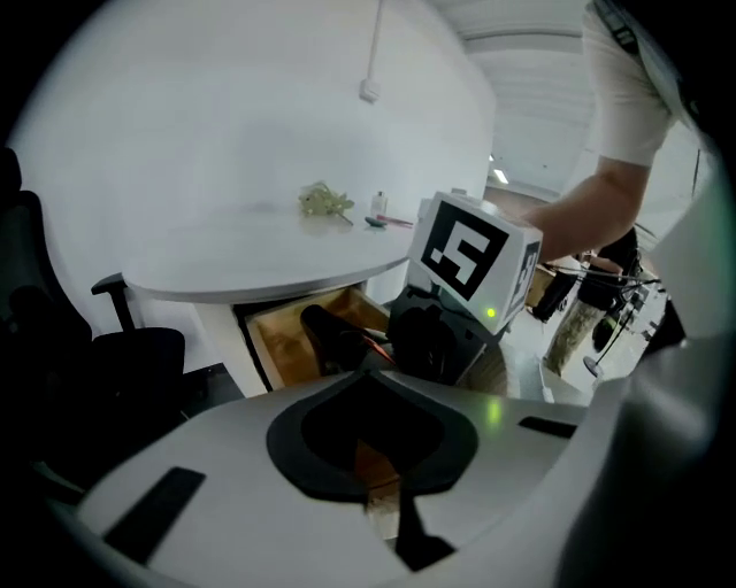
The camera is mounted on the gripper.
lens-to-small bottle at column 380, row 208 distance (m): 0.696
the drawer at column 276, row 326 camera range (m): 0.268
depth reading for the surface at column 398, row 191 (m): 0.874
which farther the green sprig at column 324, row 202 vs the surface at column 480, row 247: green sprig at column 324, row 202
